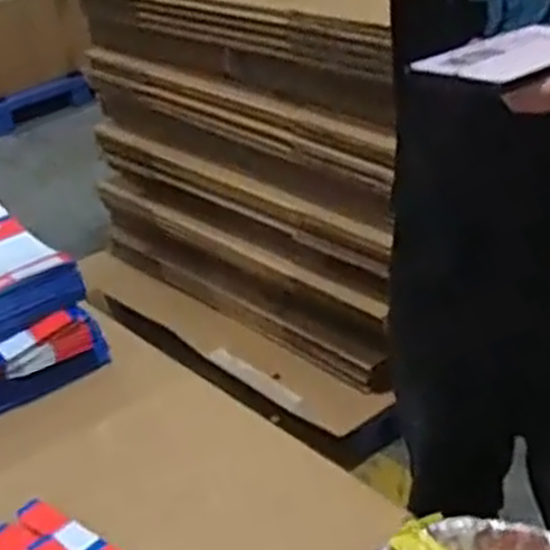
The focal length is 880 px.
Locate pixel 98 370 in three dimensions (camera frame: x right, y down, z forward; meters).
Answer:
(-0.190, 0.103, 0.929)

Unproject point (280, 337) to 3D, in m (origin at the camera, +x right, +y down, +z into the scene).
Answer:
(0.011, 0.150, 2.107)

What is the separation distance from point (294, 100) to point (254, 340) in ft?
1.935

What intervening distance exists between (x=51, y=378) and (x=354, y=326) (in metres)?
1.084

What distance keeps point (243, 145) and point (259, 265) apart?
325mm

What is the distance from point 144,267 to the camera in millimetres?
2480

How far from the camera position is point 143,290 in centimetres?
246.6

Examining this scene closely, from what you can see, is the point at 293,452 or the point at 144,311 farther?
the point at 144,311

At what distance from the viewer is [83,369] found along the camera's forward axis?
3.067 ft

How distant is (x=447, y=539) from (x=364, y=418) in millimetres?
1312

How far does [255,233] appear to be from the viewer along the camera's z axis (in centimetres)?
203.9

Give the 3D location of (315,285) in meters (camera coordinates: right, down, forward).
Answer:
(0.089, 0.025, 1.954)

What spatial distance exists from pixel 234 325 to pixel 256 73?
613mm

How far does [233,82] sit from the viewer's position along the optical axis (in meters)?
1.984

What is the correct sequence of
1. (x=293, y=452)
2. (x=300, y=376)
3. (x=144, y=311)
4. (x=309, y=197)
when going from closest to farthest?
(x=293, y=452), (x=309, y=197), (x=300, y=376), (x=144, y=311)

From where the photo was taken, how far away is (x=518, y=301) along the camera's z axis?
92.0cm

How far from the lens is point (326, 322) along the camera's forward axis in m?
1.982

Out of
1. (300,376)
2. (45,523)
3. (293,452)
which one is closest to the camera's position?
(45,523)

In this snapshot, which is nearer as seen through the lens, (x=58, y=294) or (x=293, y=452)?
(x=293, y=452)

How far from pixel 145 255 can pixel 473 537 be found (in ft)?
6.383

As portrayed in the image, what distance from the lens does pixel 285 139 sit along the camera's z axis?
5.982 feet

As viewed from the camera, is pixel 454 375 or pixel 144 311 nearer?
pixel 454 375

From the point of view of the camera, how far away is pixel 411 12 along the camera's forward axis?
83.6cm
